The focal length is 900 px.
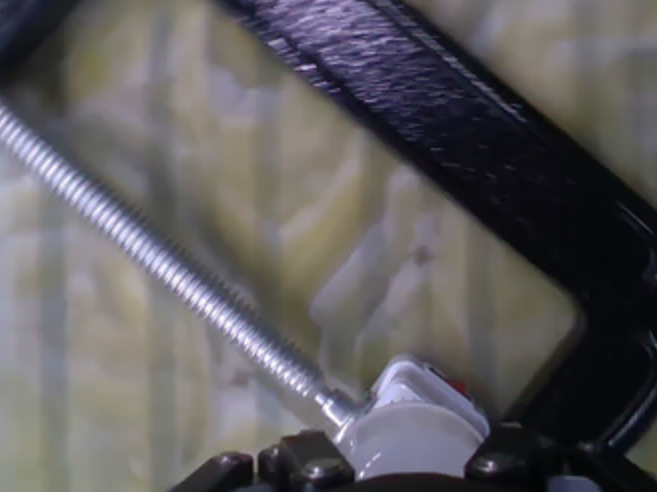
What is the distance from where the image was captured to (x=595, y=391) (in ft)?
1.04

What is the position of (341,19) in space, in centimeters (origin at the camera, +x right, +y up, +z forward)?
(0.4, 8.1, 32.2)

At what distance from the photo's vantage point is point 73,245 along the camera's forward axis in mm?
349

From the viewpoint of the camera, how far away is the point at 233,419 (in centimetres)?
34.7

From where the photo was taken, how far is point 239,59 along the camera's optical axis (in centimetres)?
33.8

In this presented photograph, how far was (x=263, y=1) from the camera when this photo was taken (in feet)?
1.06

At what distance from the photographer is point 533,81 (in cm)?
32.7

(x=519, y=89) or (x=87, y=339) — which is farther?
(x=87, y=339)

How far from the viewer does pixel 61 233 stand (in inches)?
13.77

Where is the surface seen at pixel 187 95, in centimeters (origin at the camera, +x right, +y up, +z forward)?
(-5.2, 5.6, 34.1)

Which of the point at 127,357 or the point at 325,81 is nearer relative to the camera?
the point at 325,81

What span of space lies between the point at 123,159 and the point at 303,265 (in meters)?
0.08

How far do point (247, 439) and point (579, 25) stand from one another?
0.20 meters

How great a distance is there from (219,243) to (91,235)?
4.7 centimetres

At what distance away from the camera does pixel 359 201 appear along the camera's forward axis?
1.105 ft

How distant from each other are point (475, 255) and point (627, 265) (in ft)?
0.18

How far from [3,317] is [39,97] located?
0.08m

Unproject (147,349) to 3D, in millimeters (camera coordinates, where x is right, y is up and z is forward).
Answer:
(-67, -38, 349)

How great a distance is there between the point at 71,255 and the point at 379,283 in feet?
0.38

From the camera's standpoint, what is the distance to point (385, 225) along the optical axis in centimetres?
33.6

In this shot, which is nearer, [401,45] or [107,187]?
[401,45]
